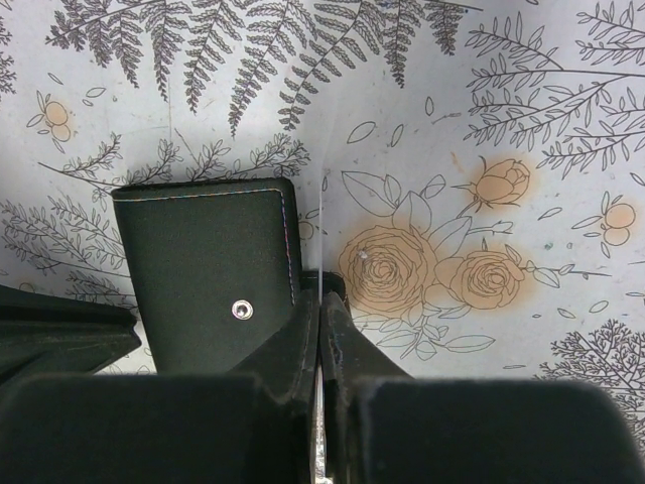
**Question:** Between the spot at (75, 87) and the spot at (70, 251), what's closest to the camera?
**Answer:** spot at (75, 87)

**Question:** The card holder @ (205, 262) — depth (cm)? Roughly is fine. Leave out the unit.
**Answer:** 18

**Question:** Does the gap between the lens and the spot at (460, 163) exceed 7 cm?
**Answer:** yes

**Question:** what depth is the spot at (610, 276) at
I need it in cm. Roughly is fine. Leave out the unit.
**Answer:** 17

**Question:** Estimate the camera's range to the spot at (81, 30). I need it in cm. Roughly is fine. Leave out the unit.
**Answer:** 17

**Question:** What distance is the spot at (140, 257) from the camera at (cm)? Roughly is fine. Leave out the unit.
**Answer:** 18

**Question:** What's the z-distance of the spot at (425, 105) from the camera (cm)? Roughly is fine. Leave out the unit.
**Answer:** 16

